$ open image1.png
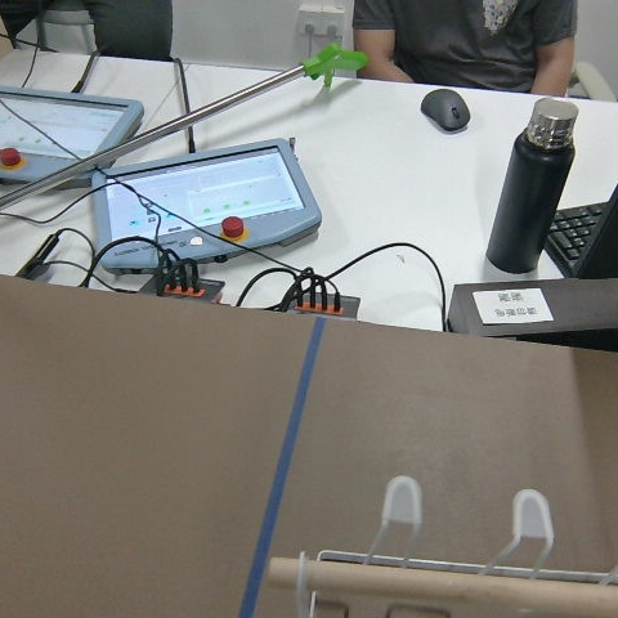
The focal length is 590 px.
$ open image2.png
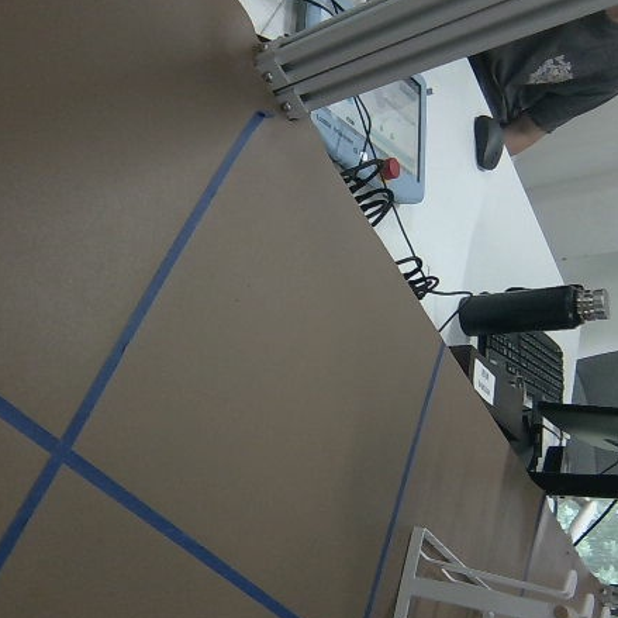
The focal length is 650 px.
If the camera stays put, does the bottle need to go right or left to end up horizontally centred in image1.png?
left
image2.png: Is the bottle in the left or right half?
right
